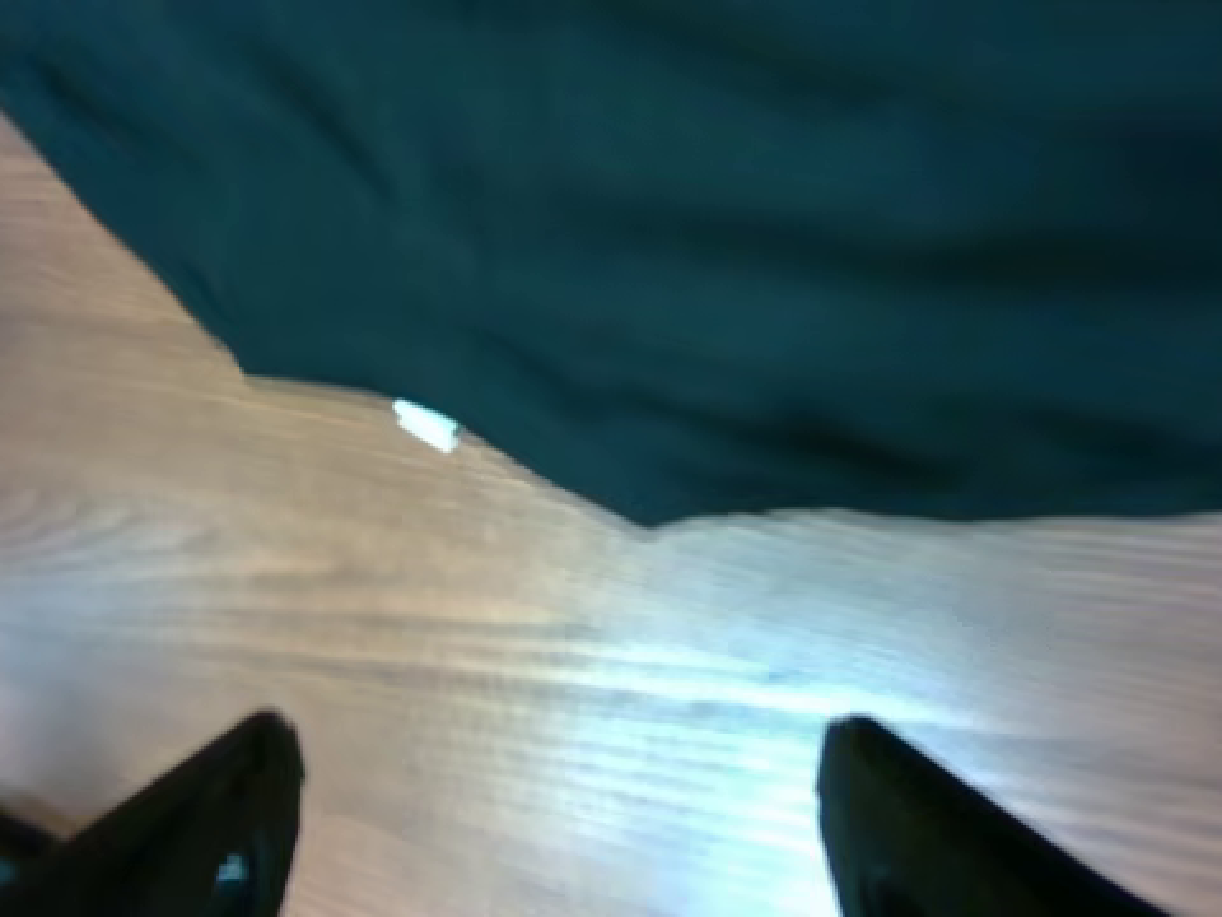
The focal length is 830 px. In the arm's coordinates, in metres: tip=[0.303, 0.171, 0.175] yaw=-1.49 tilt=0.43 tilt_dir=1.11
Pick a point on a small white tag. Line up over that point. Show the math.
Small white tag: pixel (421, 421)
Spot straight below the gripper: (773, 454)
Error right in the image ≈ -0.130 m
Error up in the image ≈ 0.002 m
Image right, in the arm's axes = (cos(yaw), sin(yaw)) = (cos(-1.49), sin(-1.49)) = (0.081, -0.997)
Image up, in the arm's axes = (-sin(yaw), cos(yaw)) = (0.997, 0.081)
Move = error right * image right + error up * image up = -0.130 * (0.081, -0.997) + 0.002 * (0.997, 0.081) = (-0.009, 0.130) m
New position = tip + move = (0.303, 0.171) + (-0.009, 0.130) = (0.294, 0.301) m
Length of the move = sqrt((-0.009)^2 + 0.130^2) = 0.130 m
Lined up before moving (within 0.02 m)? 0.130 >= 0.02, so no
